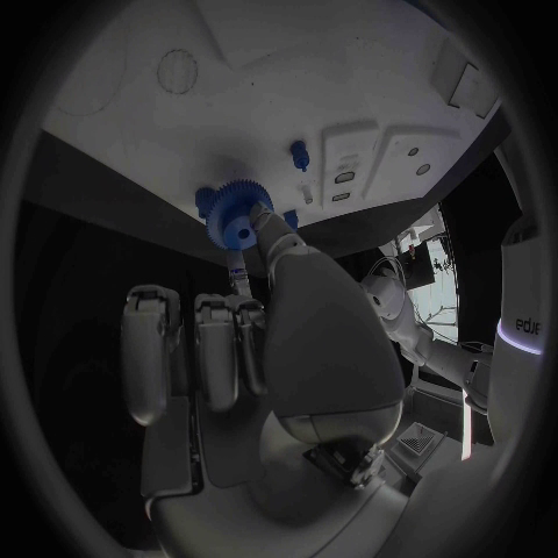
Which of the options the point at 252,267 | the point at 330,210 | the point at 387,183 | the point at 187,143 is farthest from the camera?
the point at 252,267

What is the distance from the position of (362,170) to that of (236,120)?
136 millimetres

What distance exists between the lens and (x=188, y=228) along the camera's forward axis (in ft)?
0.665

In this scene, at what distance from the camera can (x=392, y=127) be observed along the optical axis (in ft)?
0.305

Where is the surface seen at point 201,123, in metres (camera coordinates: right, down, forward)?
(-0.049, -0.085, 0.081)

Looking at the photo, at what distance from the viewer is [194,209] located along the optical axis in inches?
6.52

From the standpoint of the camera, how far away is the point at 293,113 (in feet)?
0.291

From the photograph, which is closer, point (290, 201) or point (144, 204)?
point (144, 204)

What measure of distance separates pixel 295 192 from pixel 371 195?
0.389 feet

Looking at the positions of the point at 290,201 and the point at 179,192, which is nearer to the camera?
the point at 179,192

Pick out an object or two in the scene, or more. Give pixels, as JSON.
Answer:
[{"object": "toothed gear", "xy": [231, 216]}, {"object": "board", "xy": [291, 81]}]

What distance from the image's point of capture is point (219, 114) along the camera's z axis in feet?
0.259

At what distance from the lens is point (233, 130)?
9.3 cm

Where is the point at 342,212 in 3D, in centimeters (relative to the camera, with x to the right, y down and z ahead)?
(11.8, -9.1, 24.7)

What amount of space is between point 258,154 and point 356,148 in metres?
0.090

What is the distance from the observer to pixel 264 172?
0.467ft

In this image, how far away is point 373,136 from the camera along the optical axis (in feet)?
0.330

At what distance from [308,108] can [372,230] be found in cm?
38.7
